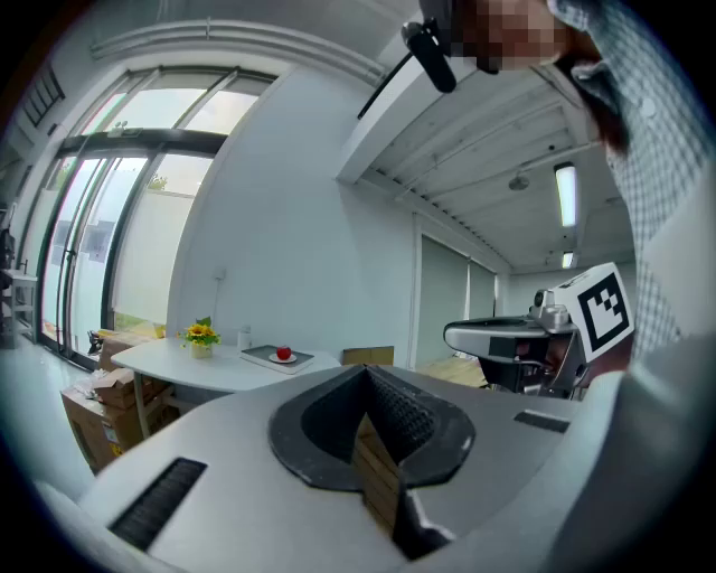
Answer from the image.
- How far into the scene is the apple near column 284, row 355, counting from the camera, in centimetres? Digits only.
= 85.0
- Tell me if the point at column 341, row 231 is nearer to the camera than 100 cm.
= no
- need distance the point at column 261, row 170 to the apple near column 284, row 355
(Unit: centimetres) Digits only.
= 152.4
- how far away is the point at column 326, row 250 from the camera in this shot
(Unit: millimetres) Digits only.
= 1454
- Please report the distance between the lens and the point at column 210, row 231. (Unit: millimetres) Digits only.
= 1014
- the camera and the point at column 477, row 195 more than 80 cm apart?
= yes
